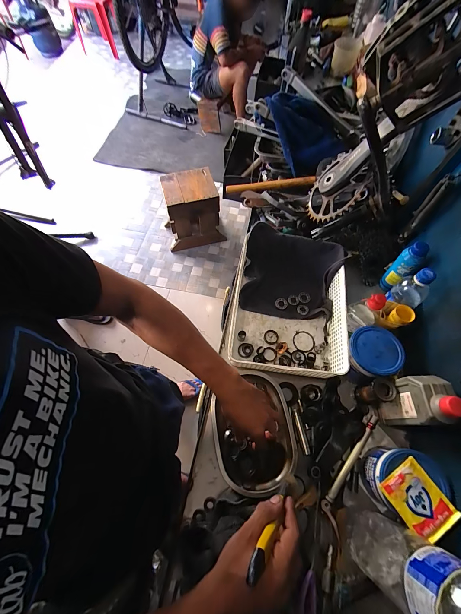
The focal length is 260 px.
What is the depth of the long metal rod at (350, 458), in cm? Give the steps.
Edge pixels: (376, 416), (323, 510)
Actual span ≈ 20.7 cm
Span in the image = √((376 - 323)² + (510 - 416)²) = 108 px
Distance = focal length · actual span / span in the image = 260 · 20.7 / 108 = 49.8 cm
